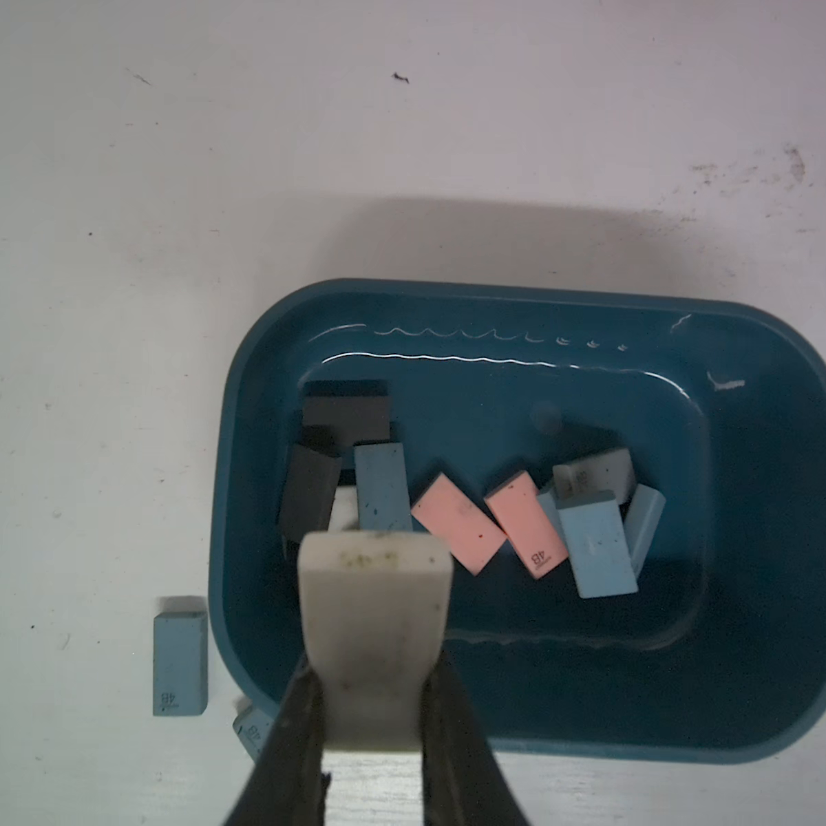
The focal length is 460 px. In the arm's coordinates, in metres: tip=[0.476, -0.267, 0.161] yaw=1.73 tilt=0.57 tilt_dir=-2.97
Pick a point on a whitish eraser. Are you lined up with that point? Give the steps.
Whitish eraser: at (373, 593)
Spot straight below the gripper: (378, 669)
Offset right in the picture ≈ 0.000 m
Offset up in the picture ≈ 0.018 m
Picture right, in the arm's axes = (cos(yaw), sin(yaw)) = (cos(1.73), sin(1.73)) = (-0.159, 0.987)
Picture up, in the arm's axes = (-sin(yaw), cos(yaw)) = (-0.987, -0.159)
Move = offset right × picture right + offset up × picture up = 0.000 × (-0.159, 0.987) + 0.018 × (-0.987, -0.159) = (-0.018, -0.003) m
Target = tip + move = (0.476, -0.267) + (-0.018, -0.003) = (0.458, -0.270) m
Distance to move = √((-0.018)² + (-0.003)²) = 0.018 m
Lined up (within 0.02 m)? 0.018 < 0.02, so yes
